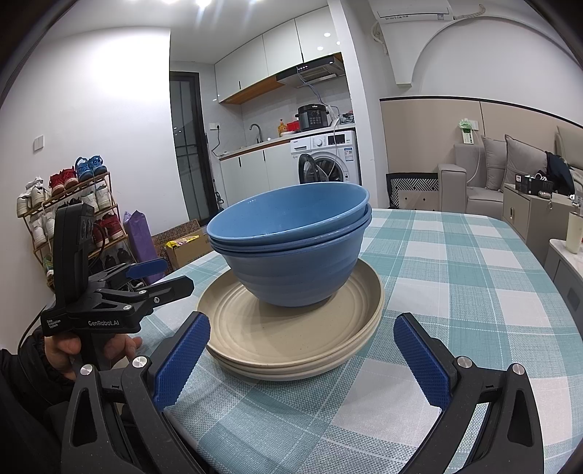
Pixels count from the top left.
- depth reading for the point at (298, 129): 217.1 cm
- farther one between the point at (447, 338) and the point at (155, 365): The point at (447, 338)
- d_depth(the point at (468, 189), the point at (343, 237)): 113.9 cm
